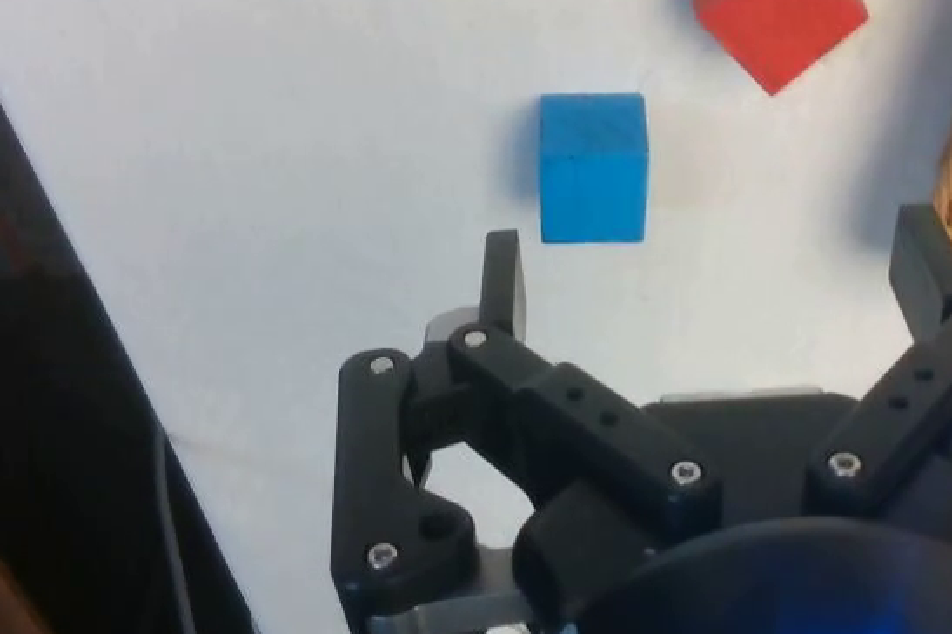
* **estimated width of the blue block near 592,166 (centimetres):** 4.9
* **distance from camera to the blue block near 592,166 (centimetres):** 46.6
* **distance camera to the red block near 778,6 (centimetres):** 41.3
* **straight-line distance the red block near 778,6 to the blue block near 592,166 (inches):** 4.0
